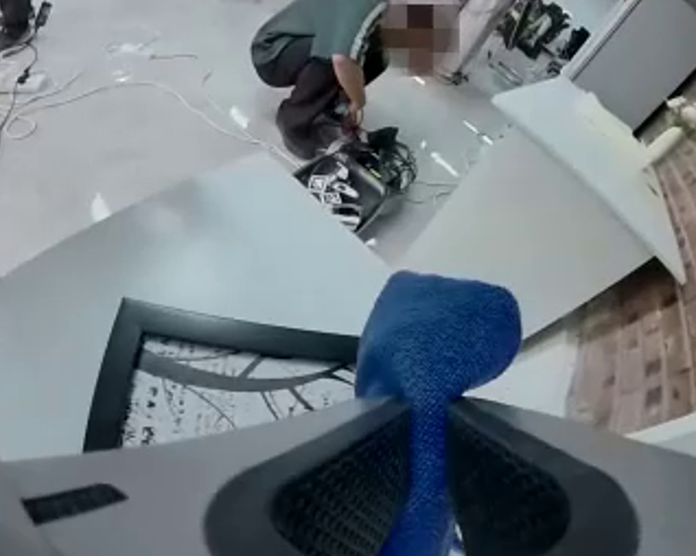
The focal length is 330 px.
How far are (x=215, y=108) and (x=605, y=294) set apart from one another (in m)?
1.683

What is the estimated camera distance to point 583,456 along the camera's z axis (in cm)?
6.1

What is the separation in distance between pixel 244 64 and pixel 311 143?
72.8cm

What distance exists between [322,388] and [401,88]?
93.74 inches

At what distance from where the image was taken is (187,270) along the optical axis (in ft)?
0.624

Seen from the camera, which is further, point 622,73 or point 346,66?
point 622,73

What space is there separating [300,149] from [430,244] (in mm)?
713

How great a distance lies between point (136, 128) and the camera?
1181 mm

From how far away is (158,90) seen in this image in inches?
51.36

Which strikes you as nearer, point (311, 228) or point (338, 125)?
point (311, 228)

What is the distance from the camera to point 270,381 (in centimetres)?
16.9

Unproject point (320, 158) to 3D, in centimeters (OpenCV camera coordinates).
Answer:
(-11.2, -43.8, 120.5)

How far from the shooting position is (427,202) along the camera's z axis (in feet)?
4.944

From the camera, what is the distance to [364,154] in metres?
1.313

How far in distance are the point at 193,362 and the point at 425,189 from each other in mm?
1535

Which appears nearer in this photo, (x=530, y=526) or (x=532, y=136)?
(x=530, y=526)

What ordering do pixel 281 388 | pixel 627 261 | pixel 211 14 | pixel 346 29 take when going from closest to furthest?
pixel 281 388, pixel 627 261, pixel 346 29, pixel 211 14

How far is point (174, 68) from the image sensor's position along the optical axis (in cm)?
140.6

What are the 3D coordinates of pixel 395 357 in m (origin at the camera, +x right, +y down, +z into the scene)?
(0.015, 0.027, 0.111)

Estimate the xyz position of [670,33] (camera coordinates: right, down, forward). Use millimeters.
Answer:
(1631, -1282, 933)

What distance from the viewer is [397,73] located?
7.182 ft

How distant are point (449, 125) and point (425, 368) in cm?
225.3

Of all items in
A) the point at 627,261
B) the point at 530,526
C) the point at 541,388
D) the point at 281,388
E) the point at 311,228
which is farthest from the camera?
the point at 541,388
